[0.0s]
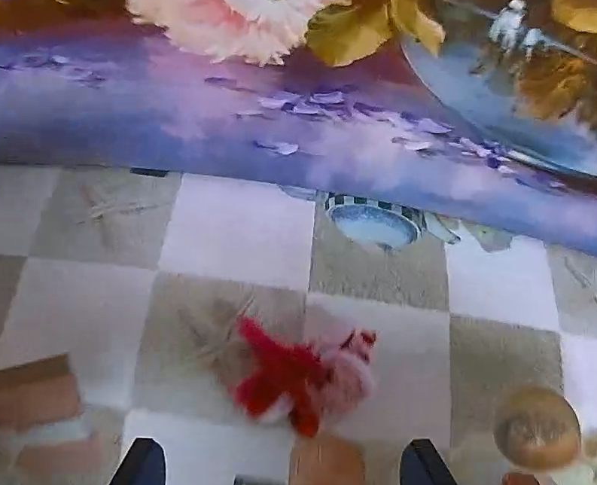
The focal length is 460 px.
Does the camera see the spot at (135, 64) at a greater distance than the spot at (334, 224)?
No
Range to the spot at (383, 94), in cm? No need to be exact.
About 19 centimetres
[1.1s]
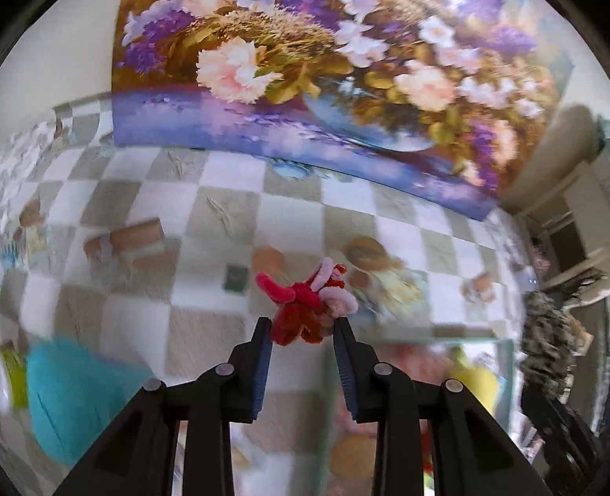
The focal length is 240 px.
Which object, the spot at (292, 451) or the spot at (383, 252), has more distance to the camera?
The spot at (383, 252)
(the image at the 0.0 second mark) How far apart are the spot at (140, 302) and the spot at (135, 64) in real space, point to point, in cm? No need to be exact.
About 11 centimetres
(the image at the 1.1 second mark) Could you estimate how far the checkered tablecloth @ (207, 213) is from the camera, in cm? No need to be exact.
About 22 centimetres
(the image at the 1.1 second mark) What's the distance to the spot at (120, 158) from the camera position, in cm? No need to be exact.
About 22 centimetres
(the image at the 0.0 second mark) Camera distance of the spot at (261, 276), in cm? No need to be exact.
About 20 centimetres
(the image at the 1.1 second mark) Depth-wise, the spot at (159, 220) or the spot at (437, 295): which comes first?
The spot at (159, 220)
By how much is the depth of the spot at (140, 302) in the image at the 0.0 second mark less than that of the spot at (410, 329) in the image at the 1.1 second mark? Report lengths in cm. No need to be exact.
4 centimetres
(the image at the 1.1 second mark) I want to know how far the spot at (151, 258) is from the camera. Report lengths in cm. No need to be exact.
About 18 centimetres
